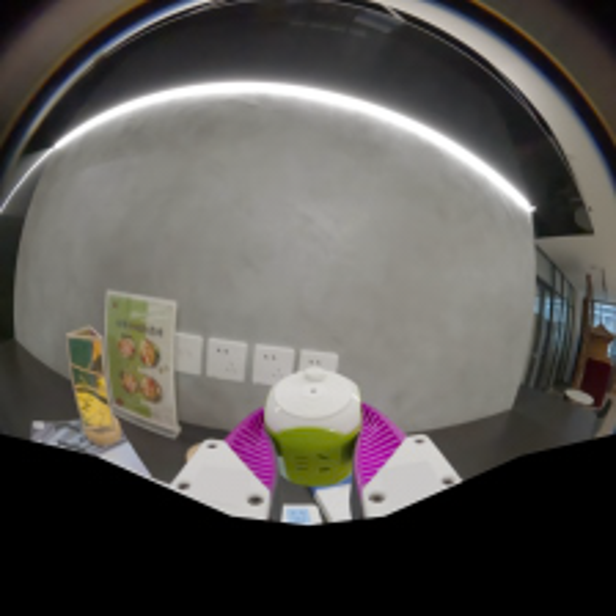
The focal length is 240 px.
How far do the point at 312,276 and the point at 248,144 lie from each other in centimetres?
37.1

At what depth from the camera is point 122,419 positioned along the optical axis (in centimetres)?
39.5

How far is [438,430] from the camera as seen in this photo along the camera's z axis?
0.592 m

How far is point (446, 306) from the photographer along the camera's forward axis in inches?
23.20

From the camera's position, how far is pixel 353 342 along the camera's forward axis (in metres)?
0.546

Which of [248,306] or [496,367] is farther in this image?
[496,367]

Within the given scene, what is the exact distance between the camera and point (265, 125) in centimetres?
48.2

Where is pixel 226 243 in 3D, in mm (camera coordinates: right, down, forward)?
(-177, -139, 489)

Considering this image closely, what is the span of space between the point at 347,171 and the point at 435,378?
23.75 inches

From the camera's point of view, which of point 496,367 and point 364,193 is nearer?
point 364,193

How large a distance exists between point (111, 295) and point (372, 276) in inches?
24.22

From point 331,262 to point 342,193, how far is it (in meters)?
0.173

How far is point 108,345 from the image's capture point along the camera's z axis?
0.409 m

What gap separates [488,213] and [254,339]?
2.800 feet

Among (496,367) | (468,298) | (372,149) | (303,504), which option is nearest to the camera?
(303,504)

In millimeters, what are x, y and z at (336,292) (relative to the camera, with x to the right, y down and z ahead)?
(63, -32, 534)

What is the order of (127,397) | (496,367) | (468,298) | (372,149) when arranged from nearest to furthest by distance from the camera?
1. (127,397)
2. (372,149)
3. (468,298)
4. (496,367)

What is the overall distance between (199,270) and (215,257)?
4.7 cm

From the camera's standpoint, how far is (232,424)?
51.1 cm

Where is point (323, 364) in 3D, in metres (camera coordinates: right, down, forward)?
(0.033, 0.128, 0.533)

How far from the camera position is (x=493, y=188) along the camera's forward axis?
2.026ft

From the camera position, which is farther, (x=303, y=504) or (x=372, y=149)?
(x=372, y=149)

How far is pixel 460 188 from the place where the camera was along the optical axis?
23.06 inches
